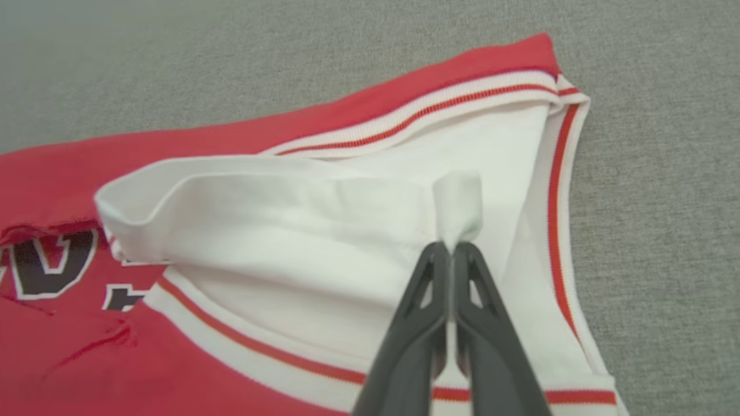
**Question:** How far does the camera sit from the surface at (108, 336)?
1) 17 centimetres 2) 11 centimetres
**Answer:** 1) 17 centimetres

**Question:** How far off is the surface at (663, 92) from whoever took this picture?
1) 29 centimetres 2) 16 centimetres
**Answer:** 2) 16 centimetres

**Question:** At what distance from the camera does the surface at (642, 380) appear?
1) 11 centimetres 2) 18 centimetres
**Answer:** 1) 11 centimetres

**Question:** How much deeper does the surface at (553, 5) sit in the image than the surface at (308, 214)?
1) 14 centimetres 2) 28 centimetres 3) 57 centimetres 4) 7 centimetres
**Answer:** 4) 7 centimetres

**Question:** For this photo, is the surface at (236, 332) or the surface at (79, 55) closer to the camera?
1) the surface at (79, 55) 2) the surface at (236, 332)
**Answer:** 2) the surface at (236, 332)

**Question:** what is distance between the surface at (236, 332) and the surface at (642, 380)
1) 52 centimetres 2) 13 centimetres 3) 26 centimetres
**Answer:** 2) 13 centimetres

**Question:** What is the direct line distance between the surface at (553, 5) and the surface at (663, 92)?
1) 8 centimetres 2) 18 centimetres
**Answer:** 1) 8 centimetres

